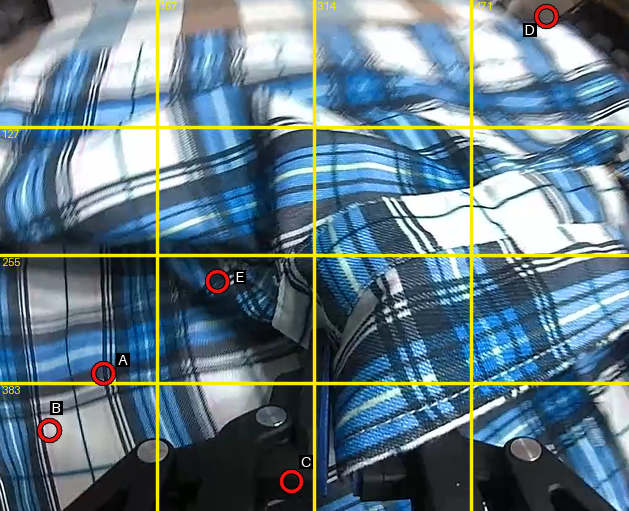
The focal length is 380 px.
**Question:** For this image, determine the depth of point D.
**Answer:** 131.4 cm

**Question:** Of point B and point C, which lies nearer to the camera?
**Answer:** point C

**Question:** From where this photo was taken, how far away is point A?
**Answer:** 14.4 cm

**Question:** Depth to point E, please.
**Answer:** 14.7 cm

